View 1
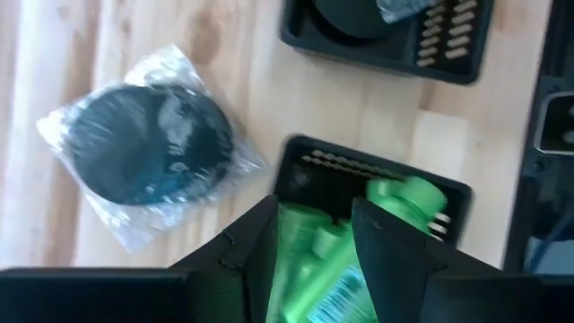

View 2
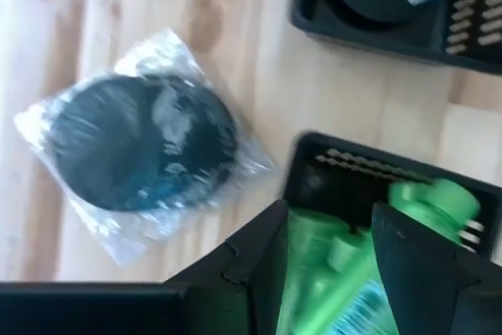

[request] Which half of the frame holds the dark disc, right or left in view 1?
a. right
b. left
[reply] b
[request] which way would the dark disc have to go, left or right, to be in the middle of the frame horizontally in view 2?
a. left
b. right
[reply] b
